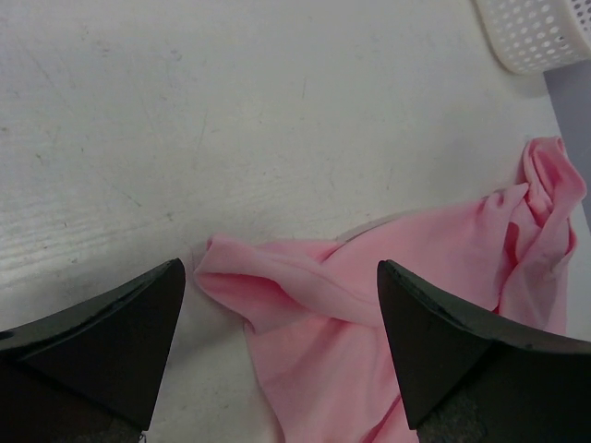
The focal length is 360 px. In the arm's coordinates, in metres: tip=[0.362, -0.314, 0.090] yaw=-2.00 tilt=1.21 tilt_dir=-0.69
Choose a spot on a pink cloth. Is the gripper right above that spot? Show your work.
Pink cloth: at (497, 249)
Spot straight below the gripper: (223, 278)
Offset right in the picture ≈ 0.244 m
Offset up in the picture ≈ 0.038 m
Picture right, in the arm's axes = (cos(yaw), sin(yaw)) = (cos(-2.00), sin(-2.00)) = (-0.416, -0.909)
Picture up, in the arm's axes = (-sin(yaw), cos(yaw)) = (0.909, -0.416)
Move = offset right × picture right + offset up × picture up = 0.244 × (-0.416, -0.909) + 0.038 × (0.909, -0.416) = (-0.067, -0.238) m
Target = tip + move = (0.362, -0.314) + (-0.067, -0.238) = (0.295, -0.552) m
Length of the move = √((-0.067)² + (-0.238)²) = 0.247 m
Lined up (within 0.02 m)? 0.247 ≥ 0.02, so no
